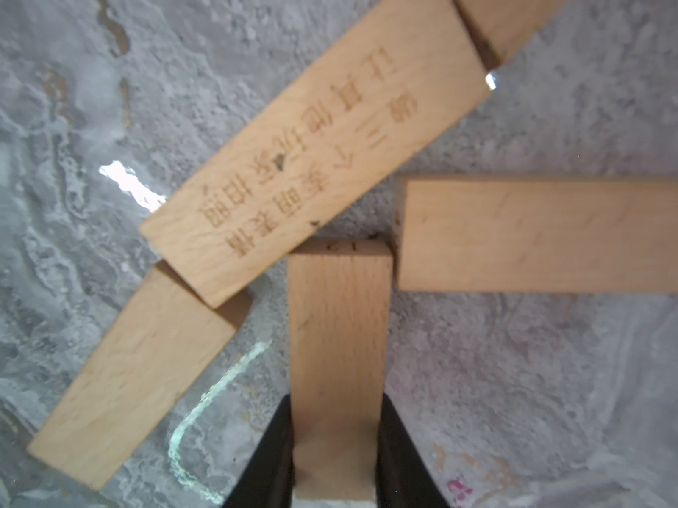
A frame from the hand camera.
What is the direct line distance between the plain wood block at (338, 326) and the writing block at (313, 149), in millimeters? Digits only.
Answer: 39
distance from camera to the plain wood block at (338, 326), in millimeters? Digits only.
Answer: 70
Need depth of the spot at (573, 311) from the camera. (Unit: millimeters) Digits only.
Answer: 88
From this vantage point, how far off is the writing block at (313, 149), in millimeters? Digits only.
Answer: 57
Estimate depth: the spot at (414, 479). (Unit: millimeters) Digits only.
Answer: 63
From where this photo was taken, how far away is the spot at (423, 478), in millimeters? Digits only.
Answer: 64
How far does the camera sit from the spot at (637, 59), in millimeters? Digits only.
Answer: 66
